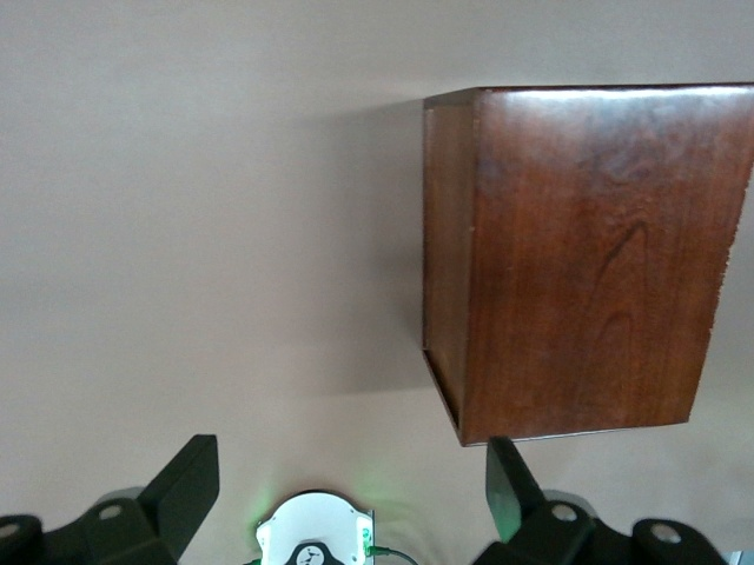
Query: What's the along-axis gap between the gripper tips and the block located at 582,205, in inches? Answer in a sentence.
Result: For the fingertips to be even with the block located at 582,205, the arm must advance 9.7 inches.
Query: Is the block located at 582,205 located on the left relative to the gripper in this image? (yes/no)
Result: no
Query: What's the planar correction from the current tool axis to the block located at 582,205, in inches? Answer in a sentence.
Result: The sideways and vertical offset from the gripper's axis to the block located at 582,205 is 7.4 inches right and 4.5 inches up.
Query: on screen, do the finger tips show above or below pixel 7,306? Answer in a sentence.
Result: The finger tips appear below pixel 7,306 in the image.
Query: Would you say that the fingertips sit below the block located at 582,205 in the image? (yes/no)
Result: Yes.
